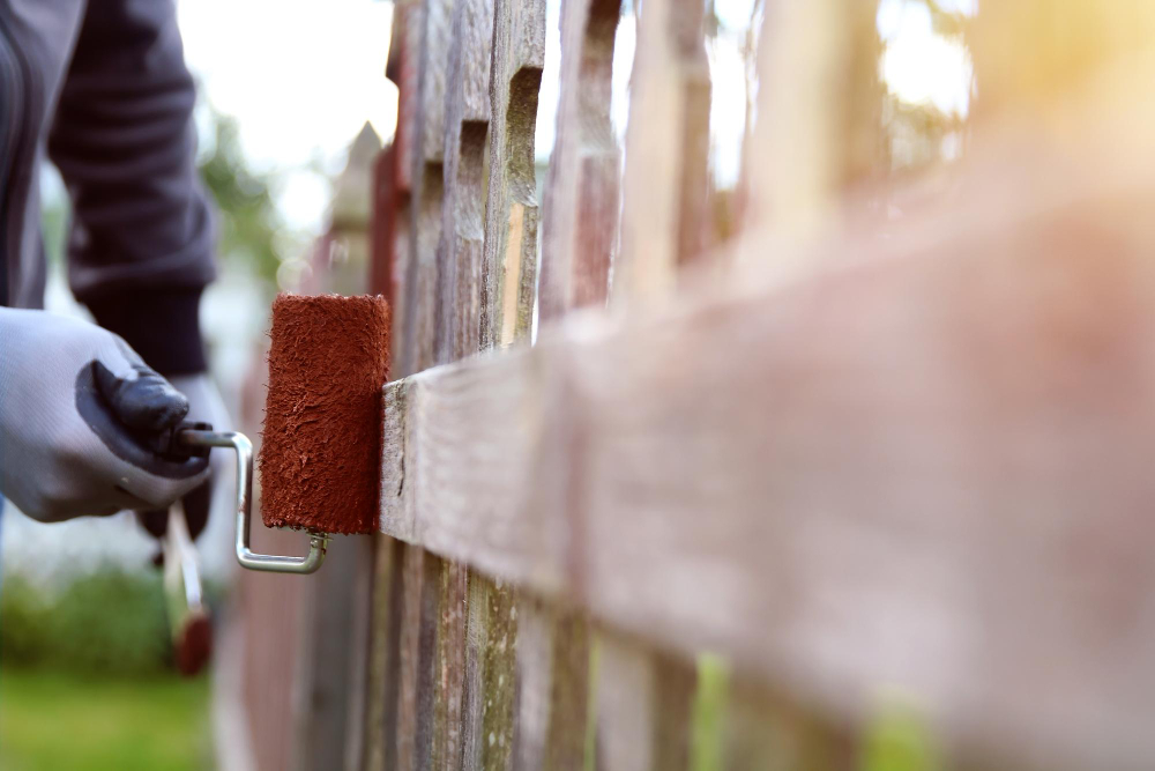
Let me know the depth of the paint roller handle. Use a full sentence.
Answer:
From where the picture was taken, the paint roller handle is about 68.5 cm away.
Let me know the depth of the white work glove seen at (217, 460). Use a full sentence.
Answer:
From where the picture was taken, the white work glove seen at (217, 460) is about 100.1 cm away.
Let me know the depth of the paint roller. Use a full sentence.
Answer:
From where the picture was taken, the paint roller is about 65.1 cm away.
Let me know the depth of point (999, 334). Use a full sentence.
Answer:
From where the picture was taken, point (999, 334) is about 39.2 cm away.
Let me know the depth of point (673, 348). Use a full sentence.
Answer:
From where the picture was taken, point (673, 348) is about 44.4 cm away.
Let me know the depth of point (926, 553). Use a full sentence.
Answer:
From where the picture was taken, point (926, 553) is about 39.8 cm away.
What's the depth to point (921, 274)? Tell me briefly.
Answer:
The camera is separated from point (921, 274) by 40.0 cm.
